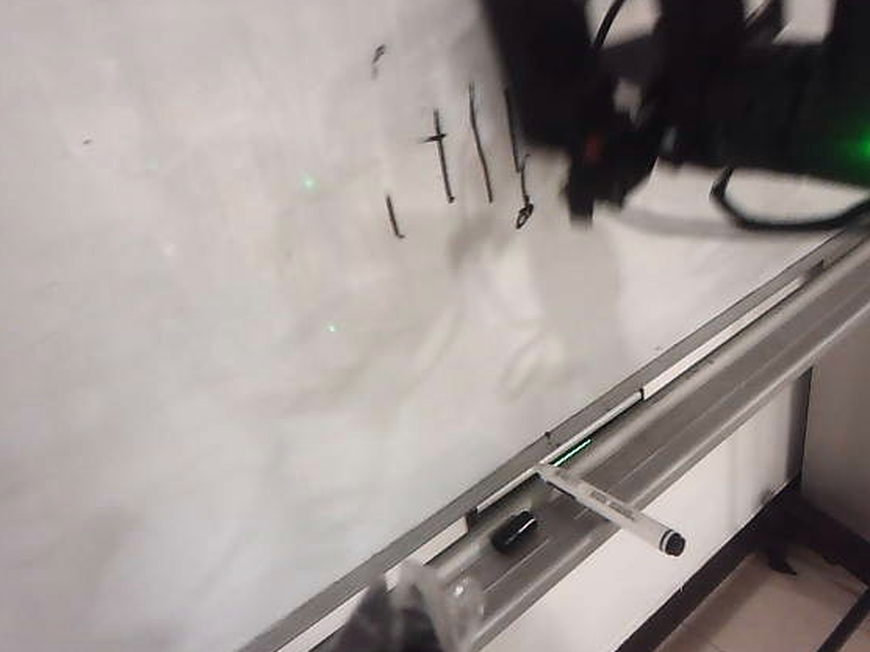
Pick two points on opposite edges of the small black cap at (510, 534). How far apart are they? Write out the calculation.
Real size ≈ 3.6 cm
Endpoints: (495, 548), (532, 515)
Size in pixels = sqrt((532 - 495)^2 + (548 - 515)^2) = 50 px
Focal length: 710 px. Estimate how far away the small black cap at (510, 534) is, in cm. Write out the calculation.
Depth = focal length * real size / size in pixels = 710 * 3.6 / 50 = 51.1 cm
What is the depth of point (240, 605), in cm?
39.7
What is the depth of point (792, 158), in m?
0.288
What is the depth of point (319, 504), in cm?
41.0
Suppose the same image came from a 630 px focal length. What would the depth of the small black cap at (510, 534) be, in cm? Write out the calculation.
Depth = focal length * real size / size in pixels = 630 * 3.6 / 50 = 45.4 cm
